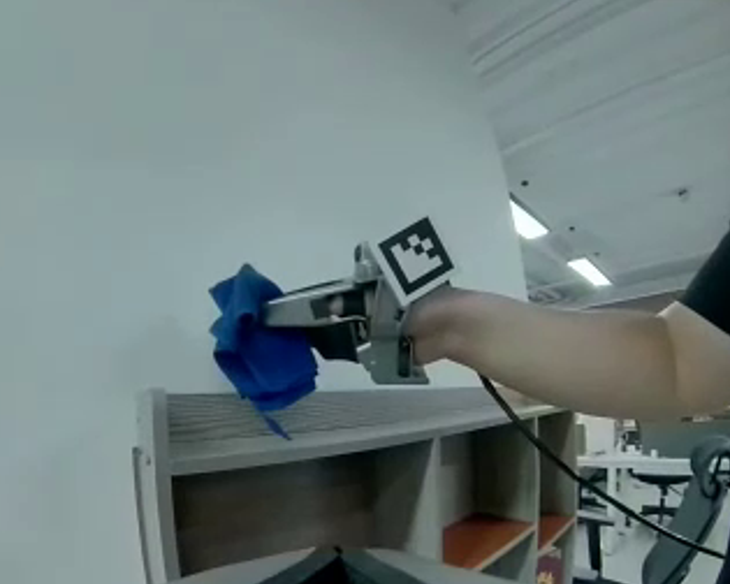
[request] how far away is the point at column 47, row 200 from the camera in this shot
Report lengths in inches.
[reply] The point at column 47, row 200 sits about 12.0 inches away.
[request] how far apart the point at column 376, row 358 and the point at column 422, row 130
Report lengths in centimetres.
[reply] Roughly 70.4 centimetres in a straight line.
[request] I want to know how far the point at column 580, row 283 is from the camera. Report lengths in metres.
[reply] Roughly 4.894 metres from the viewpoint.
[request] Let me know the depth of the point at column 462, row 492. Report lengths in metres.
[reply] Roughly 0.603 metres from the viewpoint.
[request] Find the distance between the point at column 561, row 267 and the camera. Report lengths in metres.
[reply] Somewhere near 4.361 metres.
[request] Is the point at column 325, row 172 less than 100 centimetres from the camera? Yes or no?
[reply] yes
